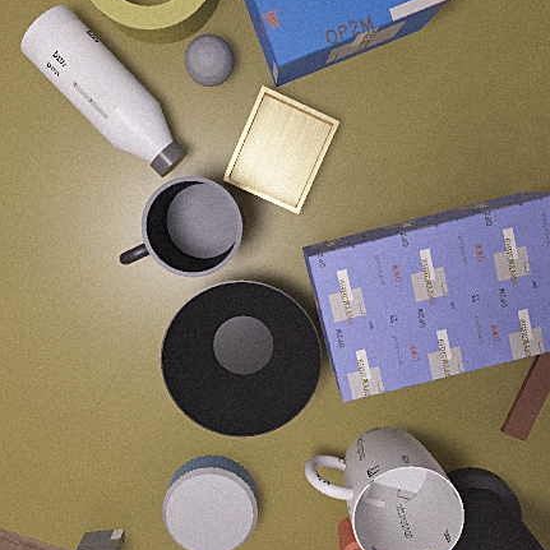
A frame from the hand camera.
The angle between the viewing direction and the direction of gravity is 8°.
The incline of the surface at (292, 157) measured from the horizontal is 0°.
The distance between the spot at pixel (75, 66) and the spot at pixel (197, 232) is 0.160 meters.
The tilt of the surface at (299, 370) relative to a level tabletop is 52°.
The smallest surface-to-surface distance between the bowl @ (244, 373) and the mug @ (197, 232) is 0.013 meters.
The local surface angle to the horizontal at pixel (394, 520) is 85°.
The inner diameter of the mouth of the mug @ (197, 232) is 0.066 meters.
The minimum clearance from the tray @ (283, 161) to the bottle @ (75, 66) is 0.035 meters.
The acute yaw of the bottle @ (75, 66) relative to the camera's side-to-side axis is 47°.
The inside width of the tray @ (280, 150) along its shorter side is 0.062 meters.
